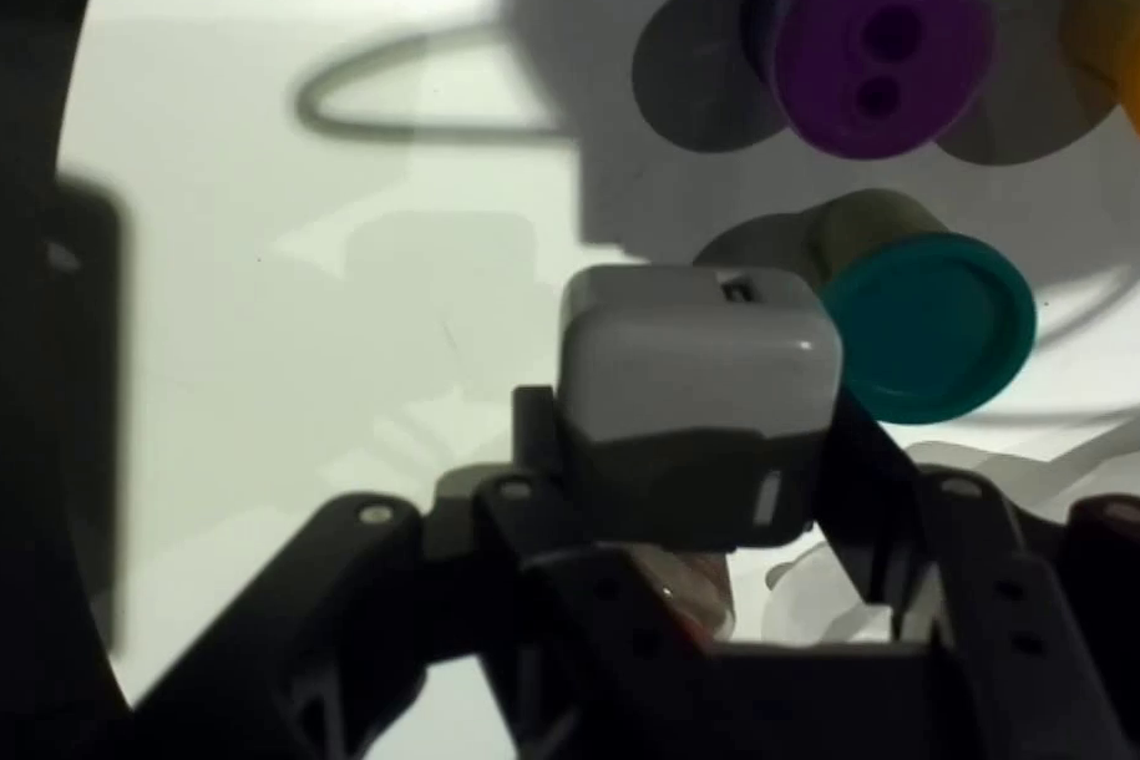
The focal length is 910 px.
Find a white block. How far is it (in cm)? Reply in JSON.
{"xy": [702, 363], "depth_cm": 14.8}
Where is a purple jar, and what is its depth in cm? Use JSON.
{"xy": [881, 51], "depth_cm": 18.5}
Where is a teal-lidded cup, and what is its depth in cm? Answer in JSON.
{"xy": [931, 330], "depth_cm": 22.5}
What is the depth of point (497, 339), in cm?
29.8
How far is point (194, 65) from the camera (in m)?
0.264
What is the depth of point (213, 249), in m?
0.292
